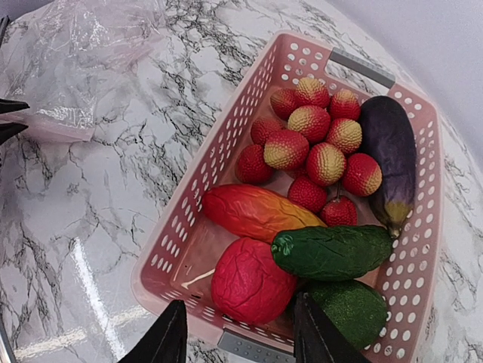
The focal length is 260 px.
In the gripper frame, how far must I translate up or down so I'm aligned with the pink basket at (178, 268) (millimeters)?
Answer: down: 79 millimeters
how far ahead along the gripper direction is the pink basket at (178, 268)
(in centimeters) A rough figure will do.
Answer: approximately 10 centimeters
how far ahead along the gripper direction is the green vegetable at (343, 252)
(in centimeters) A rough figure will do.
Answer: approximately 5 centimeters
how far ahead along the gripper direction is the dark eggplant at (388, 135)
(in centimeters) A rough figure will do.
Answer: approximately 16 centimeters
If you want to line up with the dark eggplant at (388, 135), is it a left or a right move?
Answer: right
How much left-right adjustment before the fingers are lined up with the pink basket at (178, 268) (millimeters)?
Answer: left: 51 millimeters
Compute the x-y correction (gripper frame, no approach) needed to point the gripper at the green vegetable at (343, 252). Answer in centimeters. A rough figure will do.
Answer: right: 7 centimeters, then down: 2 centimeters
